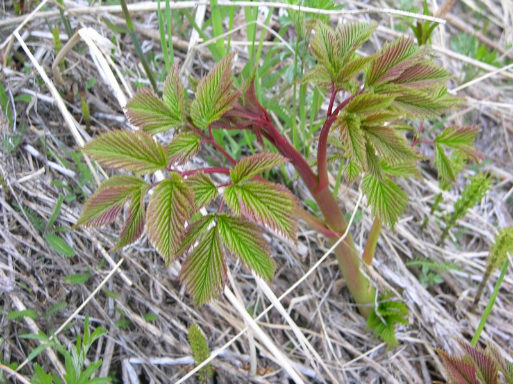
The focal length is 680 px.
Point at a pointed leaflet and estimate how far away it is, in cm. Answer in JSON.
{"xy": [168, 215], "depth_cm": 41.2}
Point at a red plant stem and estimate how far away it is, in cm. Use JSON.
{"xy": [324, 142], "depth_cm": 45.9}
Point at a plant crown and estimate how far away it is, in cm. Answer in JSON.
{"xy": [247, 188], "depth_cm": 42.8}
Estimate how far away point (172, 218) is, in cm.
40.9
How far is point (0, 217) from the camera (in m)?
0.579
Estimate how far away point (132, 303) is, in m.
0.584
